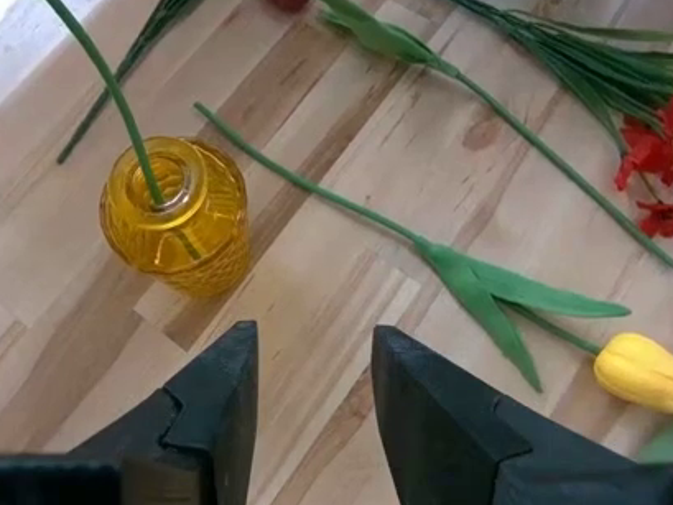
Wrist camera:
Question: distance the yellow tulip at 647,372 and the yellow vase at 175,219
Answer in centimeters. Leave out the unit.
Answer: 23.8

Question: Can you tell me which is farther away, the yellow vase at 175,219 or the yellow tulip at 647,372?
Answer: yellow tulip

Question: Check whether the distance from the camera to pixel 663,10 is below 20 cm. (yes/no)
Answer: No

